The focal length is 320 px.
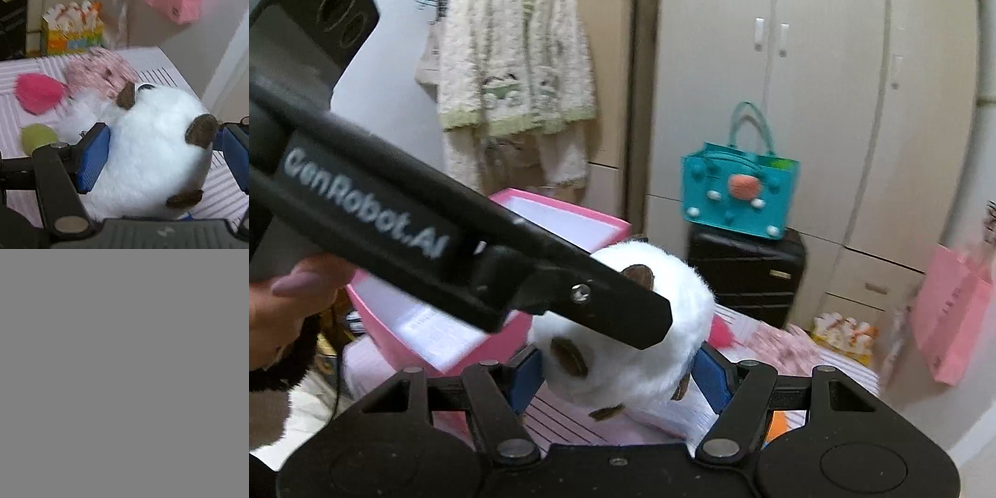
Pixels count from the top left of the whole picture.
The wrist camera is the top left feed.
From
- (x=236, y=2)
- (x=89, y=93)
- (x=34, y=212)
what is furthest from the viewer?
(x=236, y=2)

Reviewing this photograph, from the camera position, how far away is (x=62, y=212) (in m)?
0.071

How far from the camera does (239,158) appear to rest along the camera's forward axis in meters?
0.115

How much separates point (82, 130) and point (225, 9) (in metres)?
0.688

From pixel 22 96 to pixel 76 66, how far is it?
0.087 m

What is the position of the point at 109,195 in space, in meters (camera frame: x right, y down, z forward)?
(-0.007, 0.033, 0.146)

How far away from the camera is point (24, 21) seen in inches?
37.90

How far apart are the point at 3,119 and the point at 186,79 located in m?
0.826

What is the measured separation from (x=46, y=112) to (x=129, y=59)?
0.590 feet

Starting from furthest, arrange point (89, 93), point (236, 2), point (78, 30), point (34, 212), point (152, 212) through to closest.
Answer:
point (78, 30) → point (236, 2) → point (89, 93) → point (34, 212) → point (152, 212)

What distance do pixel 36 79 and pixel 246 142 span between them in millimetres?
332

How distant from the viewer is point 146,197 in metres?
0.141

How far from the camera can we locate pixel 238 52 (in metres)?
0.942

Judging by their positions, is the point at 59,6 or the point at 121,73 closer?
the point at 121,73

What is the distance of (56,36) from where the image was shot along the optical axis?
1.237 meters

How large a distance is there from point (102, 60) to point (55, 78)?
75 millimetres

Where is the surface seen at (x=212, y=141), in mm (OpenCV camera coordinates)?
(40, 9, 146)

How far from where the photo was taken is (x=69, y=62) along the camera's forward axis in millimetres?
445

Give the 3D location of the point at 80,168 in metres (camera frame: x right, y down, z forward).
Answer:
(-0.015, 0.016, 0.112)

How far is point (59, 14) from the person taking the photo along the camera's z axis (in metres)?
1.275

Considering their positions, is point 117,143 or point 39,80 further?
point 39,80

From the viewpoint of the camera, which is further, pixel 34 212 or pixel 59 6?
pixel 59 6

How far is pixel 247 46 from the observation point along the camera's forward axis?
93.2cm
